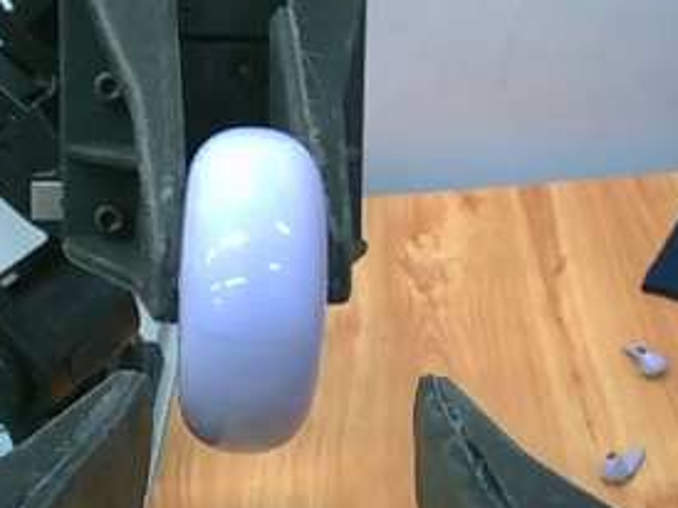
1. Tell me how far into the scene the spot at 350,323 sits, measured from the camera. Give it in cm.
64.5 cm.
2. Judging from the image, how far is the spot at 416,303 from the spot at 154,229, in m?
~0.504 m
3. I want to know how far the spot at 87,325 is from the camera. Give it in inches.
Around 18.5 in.
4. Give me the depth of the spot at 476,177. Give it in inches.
It's roughly 31.5 in from the lens.
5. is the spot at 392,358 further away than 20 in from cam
yes
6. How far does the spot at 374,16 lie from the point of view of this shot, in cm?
Roughly 71.9 cm from the viewpoint.
